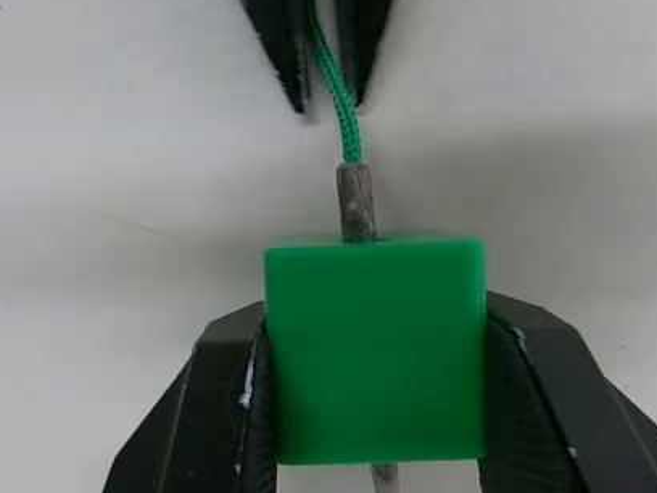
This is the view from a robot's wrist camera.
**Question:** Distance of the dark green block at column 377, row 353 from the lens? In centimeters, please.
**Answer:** Roughly 7.9 cm from the viewpoint.

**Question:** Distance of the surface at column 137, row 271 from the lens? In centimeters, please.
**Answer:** Roughly 10.6 cm from the viewpoint.

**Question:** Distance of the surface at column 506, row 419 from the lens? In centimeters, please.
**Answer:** Roughly 7.5 cm from the viewpoint.

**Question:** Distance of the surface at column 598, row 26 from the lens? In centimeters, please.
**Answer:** Roughly 10.5 cm from the viewpoint.

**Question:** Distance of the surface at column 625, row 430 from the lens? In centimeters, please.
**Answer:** Roughly 6.3 cm from the viewpoint.

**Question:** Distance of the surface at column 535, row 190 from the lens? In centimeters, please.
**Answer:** Roughly 10.4 cm from the viewpoint.

